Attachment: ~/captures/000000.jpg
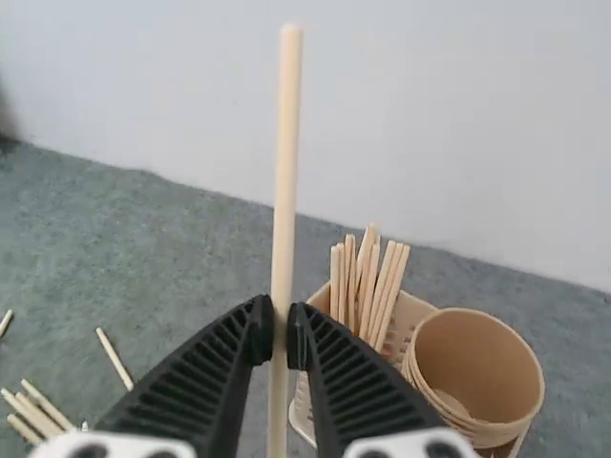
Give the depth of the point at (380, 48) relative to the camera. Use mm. 417mm
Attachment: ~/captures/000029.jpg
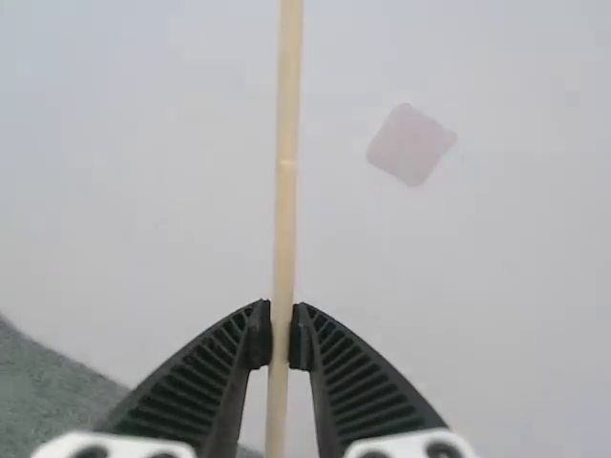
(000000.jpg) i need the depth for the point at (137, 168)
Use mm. 601mm
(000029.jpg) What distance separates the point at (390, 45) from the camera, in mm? 338mm
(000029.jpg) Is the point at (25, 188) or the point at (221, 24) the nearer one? The point at (221, 24)
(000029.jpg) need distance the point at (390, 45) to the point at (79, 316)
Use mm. 398mm
